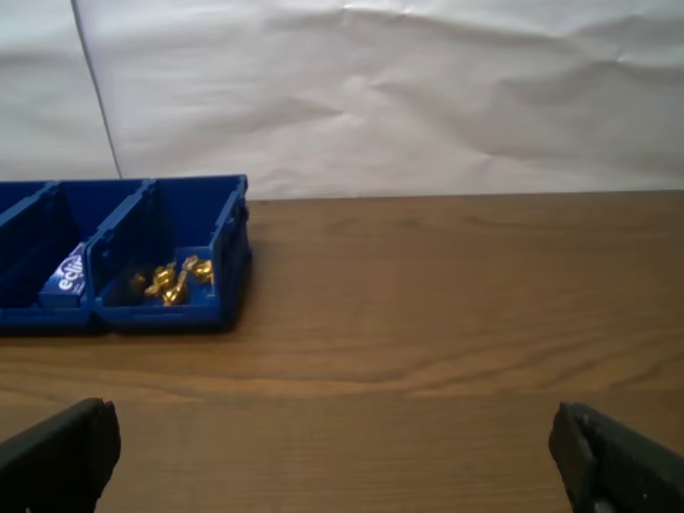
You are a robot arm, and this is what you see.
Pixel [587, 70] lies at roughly 532 millimetres from the camera.
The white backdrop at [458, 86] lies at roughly 533 millimetres from the camera.
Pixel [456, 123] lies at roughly 553 millimetres from the camera.
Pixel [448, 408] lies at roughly 312 millimetres from the camera.
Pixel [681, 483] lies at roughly 66 millimetres from the camera.
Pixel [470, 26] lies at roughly 501 millimetres from the camera.
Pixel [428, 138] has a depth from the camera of 561 millimetres.
